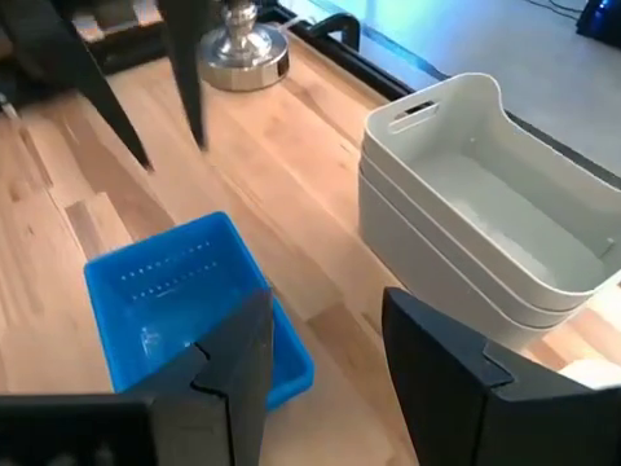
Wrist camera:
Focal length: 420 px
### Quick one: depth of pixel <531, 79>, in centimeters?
Approx. 228.3 centimetres.

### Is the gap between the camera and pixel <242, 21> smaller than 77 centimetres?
Yes.

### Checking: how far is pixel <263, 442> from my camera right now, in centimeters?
Approx. 29.8 centimetres.

